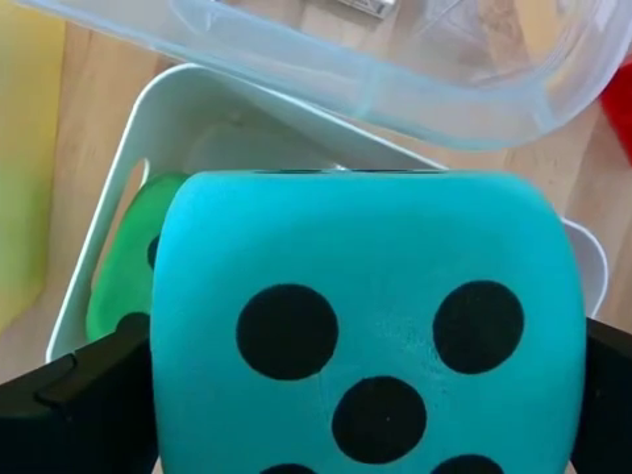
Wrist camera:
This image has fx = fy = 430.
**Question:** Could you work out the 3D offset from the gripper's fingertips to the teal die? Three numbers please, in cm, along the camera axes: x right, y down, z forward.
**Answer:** (-0.1, -0.4, -3.8)

